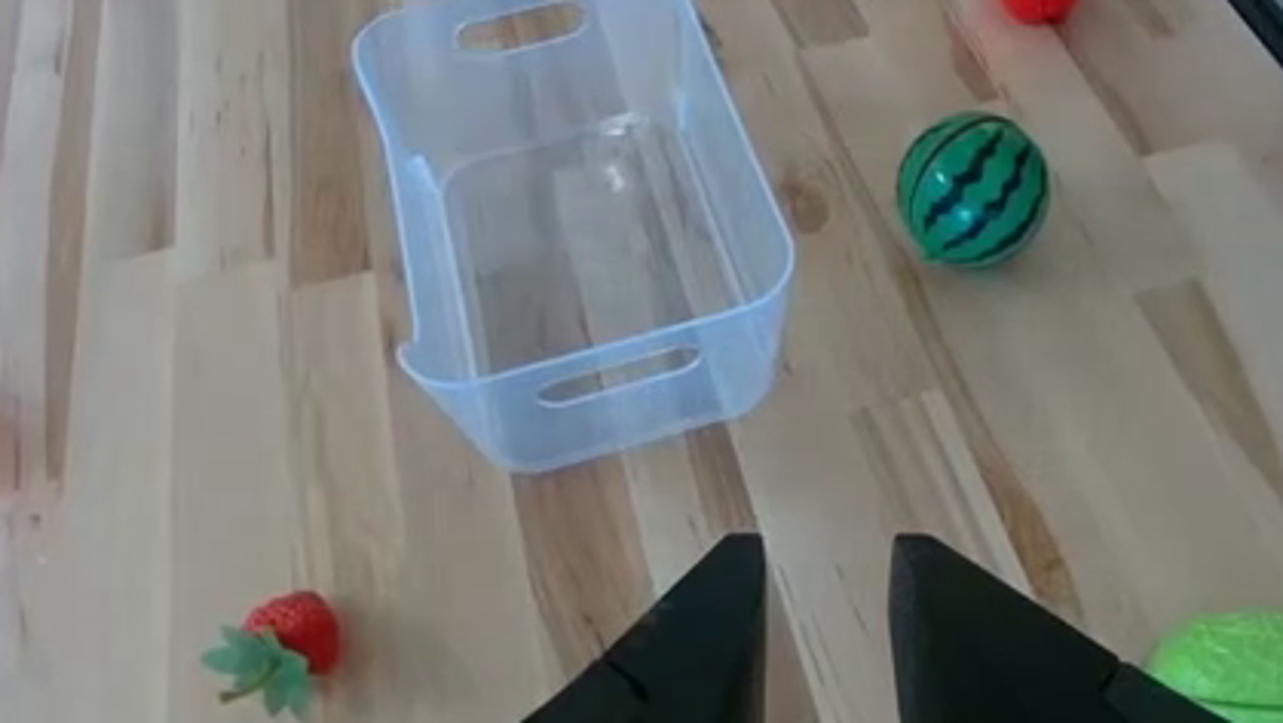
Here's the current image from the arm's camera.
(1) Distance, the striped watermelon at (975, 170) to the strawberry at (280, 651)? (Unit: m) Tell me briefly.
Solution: That's roughly 0.310 m.
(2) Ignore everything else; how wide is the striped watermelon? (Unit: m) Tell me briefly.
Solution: Around 0.059 m across.
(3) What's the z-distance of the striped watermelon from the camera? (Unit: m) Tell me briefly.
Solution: About 0.394 m from the camera.
